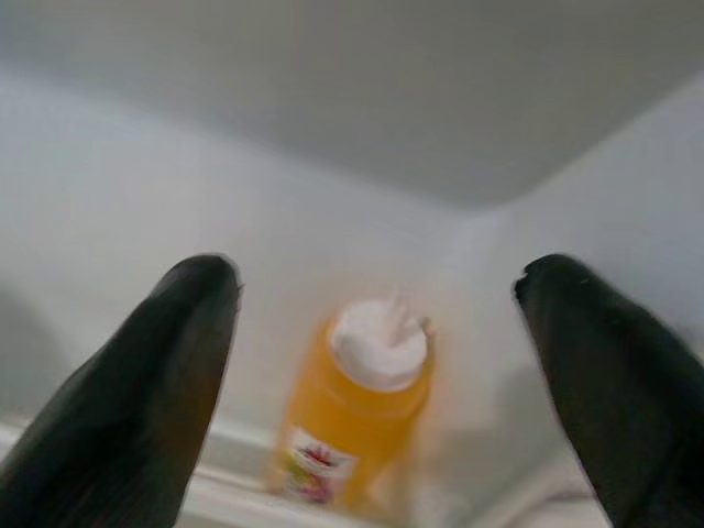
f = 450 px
For this image, determine the depth of the point at 596,352. -> roughly 2.9 inches
For this image, determine the depth of the point at 644,371. -> roughly 2.5 inches
For this image, determine the depth of the point at 143,319. -> roughly 2.8 inches
